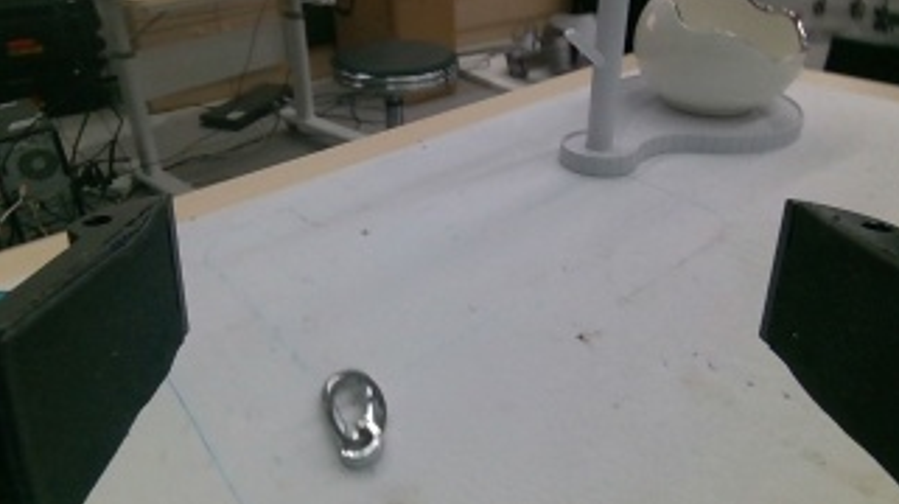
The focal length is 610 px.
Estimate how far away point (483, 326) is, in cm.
31.3
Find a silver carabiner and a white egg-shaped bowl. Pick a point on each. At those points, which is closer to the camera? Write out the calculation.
Silver carabiner: at (351, 390), depth ≈ 27.3 cm
White egg-shaped bowl: at (718, 43), depth ≈ 46.6 cm
Compare the depths: 27.3 < 46.6
Closer: silver carabiner
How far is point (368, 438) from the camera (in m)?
0.250
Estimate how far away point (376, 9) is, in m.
2.231
